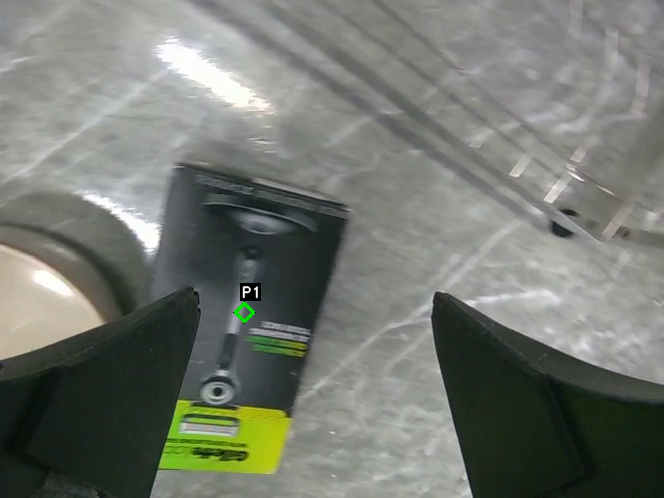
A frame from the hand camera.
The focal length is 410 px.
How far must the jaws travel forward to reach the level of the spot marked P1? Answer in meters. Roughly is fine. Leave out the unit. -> 0.04
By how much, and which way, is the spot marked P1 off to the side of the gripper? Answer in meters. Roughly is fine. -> left 0.04
